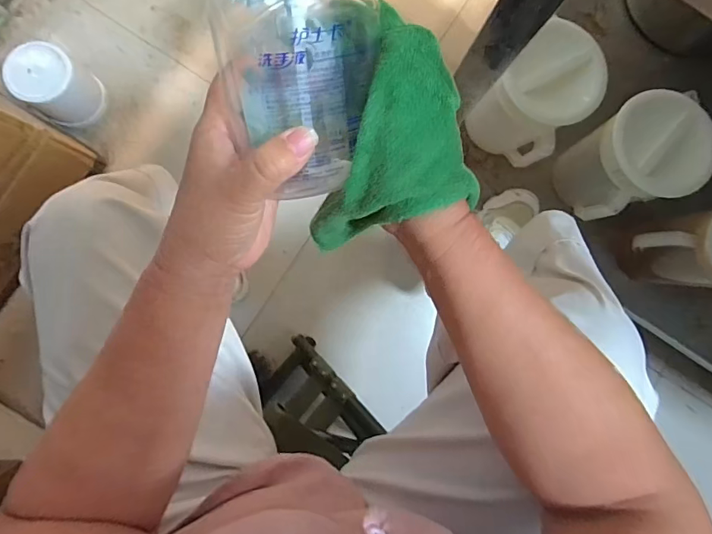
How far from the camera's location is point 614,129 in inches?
22.36

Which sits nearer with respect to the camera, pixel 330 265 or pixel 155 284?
pixel 155 284

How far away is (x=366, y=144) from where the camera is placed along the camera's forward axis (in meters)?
0.249

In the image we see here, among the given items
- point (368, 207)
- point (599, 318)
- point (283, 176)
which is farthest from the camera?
point (599, 318)

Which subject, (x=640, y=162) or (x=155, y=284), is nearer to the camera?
(x=155, y=284)

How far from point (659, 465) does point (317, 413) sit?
1.995 feet

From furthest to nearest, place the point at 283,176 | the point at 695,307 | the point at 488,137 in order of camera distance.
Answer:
the point at 695,307 > the point at 488,137 > the point at 283,176

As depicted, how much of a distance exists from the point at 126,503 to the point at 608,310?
35.3cm

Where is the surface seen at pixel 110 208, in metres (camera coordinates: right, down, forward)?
(-0.240, -0.061, 0.462)

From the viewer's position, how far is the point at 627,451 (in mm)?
265

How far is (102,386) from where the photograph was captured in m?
0.288

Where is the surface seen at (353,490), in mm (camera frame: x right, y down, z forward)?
(0, 198, 435)

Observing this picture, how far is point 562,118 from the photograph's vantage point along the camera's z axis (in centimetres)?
56.8

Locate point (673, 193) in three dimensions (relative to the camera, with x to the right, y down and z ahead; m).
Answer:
(0.423, -0.099, 0.573)

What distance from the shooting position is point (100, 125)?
0.924 meters

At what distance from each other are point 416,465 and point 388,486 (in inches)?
1.23

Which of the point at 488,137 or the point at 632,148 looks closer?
the point at 632,148

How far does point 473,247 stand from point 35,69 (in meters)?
0.873

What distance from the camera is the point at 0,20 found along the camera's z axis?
2.990ft

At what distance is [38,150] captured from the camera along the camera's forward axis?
73.5 centimetres

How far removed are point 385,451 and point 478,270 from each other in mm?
275

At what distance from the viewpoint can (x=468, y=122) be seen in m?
0.746

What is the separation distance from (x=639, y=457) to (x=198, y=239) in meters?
0.281
